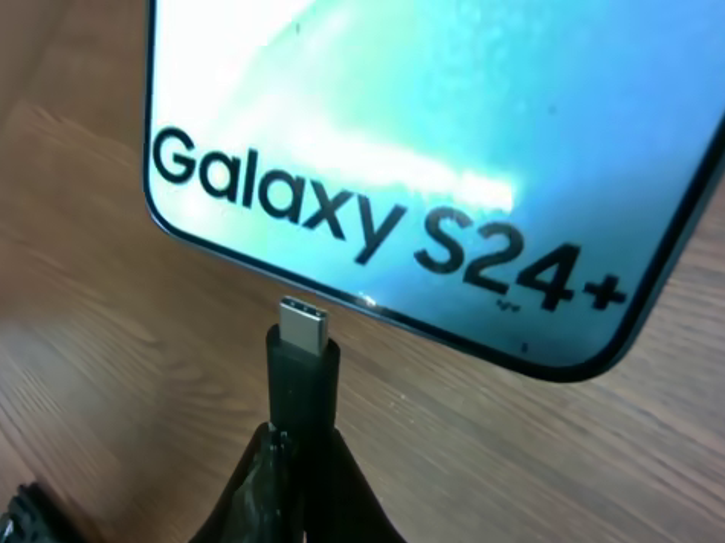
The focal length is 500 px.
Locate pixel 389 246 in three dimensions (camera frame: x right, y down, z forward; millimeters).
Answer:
(3, -3, 65)

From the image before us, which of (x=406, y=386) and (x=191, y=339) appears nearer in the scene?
(x=406, y=386)

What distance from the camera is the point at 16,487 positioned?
1.657 ft

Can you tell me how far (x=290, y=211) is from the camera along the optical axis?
2.71 inches

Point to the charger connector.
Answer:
(302, 340)

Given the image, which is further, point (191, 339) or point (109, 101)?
point (109, 101)

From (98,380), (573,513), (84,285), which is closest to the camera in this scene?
(573,513)

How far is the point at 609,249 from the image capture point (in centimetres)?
5.7

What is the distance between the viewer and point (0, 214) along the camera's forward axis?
63.2 centimetres

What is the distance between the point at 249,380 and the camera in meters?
0.45

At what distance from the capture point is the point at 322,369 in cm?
8.4

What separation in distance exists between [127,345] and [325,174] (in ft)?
1.67

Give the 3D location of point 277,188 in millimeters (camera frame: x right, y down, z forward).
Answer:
(-12, -12, 68)

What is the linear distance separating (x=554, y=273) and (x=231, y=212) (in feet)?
0.15

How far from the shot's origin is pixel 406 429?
0.39 meters

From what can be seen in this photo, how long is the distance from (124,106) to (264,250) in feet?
2.09

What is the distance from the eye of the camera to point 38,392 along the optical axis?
0.53 meters

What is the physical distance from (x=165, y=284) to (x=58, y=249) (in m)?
0.19
